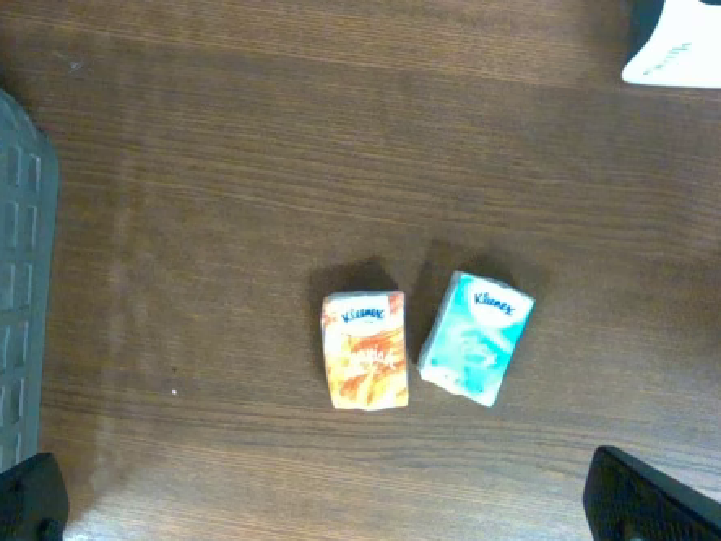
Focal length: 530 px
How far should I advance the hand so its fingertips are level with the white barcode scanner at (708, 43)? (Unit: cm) Roughly 26.6 centimeters.
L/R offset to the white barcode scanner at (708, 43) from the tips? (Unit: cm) Looks like 22.0 centimeters to the right.
